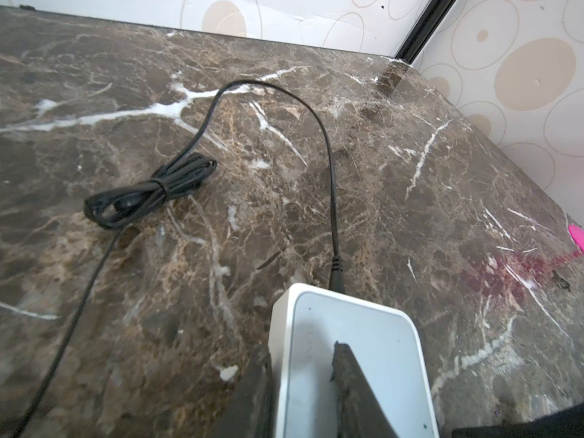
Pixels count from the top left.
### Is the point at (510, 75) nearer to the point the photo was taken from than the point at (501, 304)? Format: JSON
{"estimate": false}

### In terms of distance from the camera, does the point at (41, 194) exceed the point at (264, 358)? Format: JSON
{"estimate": true}

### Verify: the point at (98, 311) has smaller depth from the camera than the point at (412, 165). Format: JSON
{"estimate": true}

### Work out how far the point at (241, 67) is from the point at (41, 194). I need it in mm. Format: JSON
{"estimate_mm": 180}

